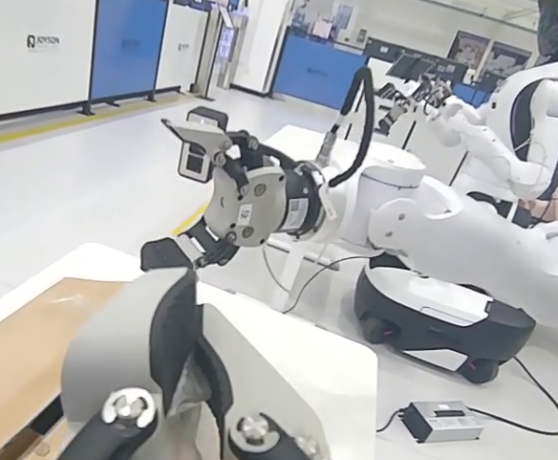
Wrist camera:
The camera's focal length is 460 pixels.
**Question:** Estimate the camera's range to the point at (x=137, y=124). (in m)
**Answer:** Approx. 4.15 m

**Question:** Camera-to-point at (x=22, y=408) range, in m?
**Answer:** Approx. 0.27 m

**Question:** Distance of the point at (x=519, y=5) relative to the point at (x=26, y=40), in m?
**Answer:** Approx. 5.88 m

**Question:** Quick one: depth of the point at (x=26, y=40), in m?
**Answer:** Approx. 3.03 m

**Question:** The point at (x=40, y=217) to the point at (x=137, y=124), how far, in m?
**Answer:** Approx. 2.19 m

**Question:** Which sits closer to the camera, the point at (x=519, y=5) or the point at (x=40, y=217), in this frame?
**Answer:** The point at (x=40, y=217)

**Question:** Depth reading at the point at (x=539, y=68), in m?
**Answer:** Approx. 1.80 m

